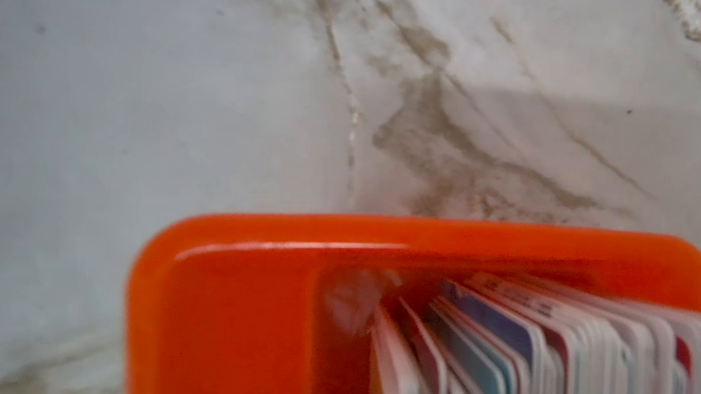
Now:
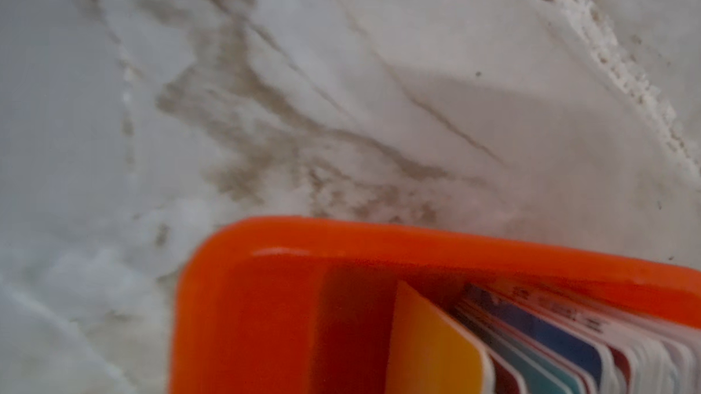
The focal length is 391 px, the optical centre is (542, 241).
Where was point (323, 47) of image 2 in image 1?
[500, 91]
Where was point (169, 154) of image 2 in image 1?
[378, 183]
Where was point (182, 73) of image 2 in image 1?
[392, 116]
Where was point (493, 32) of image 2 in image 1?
[644, 72]
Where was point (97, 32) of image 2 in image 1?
[336, 84]
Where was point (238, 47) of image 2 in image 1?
[435, 94]
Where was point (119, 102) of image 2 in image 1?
[346, 140]
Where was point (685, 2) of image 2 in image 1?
out of view
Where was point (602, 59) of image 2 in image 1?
out of view
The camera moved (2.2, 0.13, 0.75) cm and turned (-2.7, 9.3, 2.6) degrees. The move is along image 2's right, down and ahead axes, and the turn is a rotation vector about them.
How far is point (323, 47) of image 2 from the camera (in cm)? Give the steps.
Same point in image 1: (500, 91)
Lens distortion: small, but non-square pixels can throw off triangulation
Depth by eye ≈ 9.2 cm
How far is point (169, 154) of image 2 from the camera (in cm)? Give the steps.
Same point in image 1: (378, 183)
Lens distortion: small
Without the rotation = (378, 183) rotated by (2.7, -9.3, -2.6) degrees = (292, 168)
Parallax in x = 292 − 169 = 123 px
Pixels from centre = 292 − 542 = -250 px
Depth = (focal length × move right − pixels from centre × move ahead) ÷ parallax = (391 × 2.2 − (-250) × 0.75) ÷ 123 = (860.2 − (-187.5)) ÷ 123 = 1047.7 ÷ 123 = 8.5 cm
